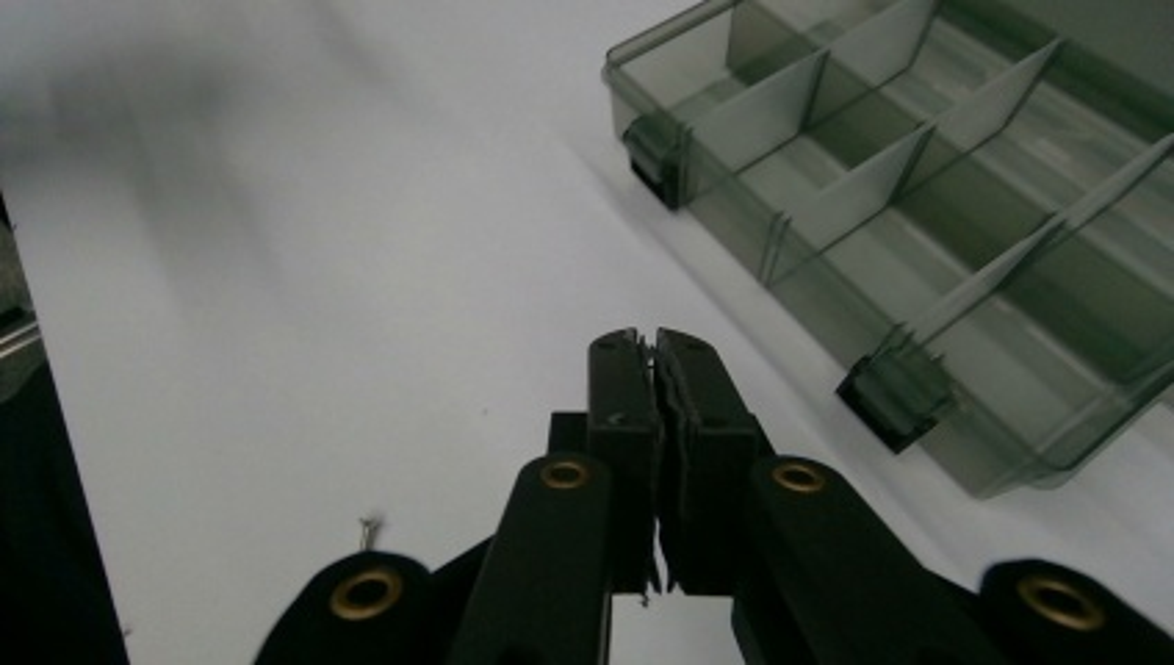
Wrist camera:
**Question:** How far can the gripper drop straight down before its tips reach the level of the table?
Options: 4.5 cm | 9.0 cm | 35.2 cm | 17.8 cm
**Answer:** 9.0 cm

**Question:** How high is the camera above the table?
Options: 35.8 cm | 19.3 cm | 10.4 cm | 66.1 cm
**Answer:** 19.3 cm

